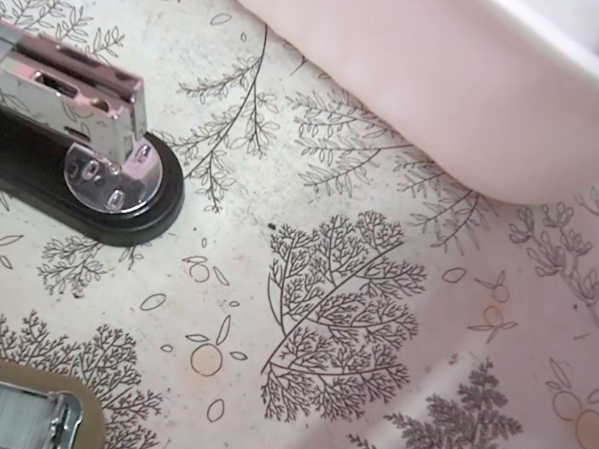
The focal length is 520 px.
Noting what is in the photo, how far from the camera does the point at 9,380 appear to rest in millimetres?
113

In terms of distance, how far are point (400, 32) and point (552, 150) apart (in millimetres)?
55

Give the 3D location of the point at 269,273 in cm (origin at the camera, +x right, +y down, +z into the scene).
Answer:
(-1.0, 1.6, 16.3)

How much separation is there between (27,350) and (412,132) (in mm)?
142

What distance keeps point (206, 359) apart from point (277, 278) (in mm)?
33

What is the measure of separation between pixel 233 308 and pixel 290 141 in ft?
0.21

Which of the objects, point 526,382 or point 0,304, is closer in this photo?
point 0,304

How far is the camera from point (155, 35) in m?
0.20

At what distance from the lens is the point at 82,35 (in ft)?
0.61

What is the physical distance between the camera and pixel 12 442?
0.356 ft

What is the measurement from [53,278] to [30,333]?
0.65 inches

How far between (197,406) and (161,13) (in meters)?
0.14

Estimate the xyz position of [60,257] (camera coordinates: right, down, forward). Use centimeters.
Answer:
(-7.2, 1.0, 14.8)

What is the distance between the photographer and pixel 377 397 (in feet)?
0.50

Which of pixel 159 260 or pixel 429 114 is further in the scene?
pixel 429 114

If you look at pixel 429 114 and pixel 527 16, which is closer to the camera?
pixel 527 16

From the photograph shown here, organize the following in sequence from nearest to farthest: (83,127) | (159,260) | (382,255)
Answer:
1. (83,127)
2. (159,260)
3. (382,255)

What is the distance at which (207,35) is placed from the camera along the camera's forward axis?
0.20 meters

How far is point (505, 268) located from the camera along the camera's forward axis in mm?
187

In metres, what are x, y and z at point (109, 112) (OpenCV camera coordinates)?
(-0.048, -0.025, 0.130)

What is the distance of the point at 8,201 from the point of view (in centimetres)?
15.2

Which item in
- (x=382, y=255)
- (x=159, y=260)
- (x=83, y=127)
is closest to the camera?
(x=83, y=127)

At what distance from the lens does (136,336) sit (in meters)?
0.14
